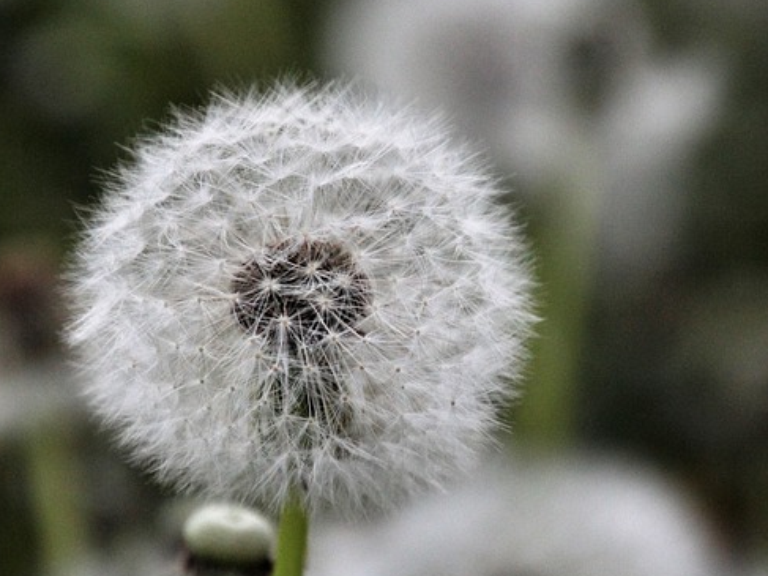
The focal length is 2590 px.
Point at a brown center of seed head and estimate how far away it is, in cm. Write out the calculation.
Position in the image: (300, 292)
Opposite edges: (234, 303), (369, 286)
Apparent size = √((369 - 234)² + (303 - 286)²) = 136 px
True size ≈ 1.3 cm
Distance from the camera = focal length × true size / apparent size = 2590 × 1.3 / 136 = 24.8 cm
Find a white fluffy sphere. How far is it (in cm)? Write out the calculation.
Position in the image: (301, 300)
Opposite edges: (71, 284), (529, 319)
Apparent size = √((529 - 71)² + (319 - 284)²) = 459 px
True size ≈ 4.3 cm
Distance from the camera = focal length × true size / apparent size = 2590 × 4.3 / 459 = 24.3 cm
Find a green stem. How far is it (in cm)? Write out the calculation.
Position in the image: (562, 310)
Opposite edges: (543, 448), (581, 155)
Apparent size = √((581 - 543)² + (448 - 155)²) = 295 px
True size ≈ 4.8 cm
Distance from the camera = focal length × true size / apparent size = 2590 × 4.8 / 295 = 42.1 cm
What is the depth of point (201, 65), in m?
0.535
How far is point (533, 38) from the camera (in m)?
0.501
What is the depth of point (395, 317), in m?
0.243
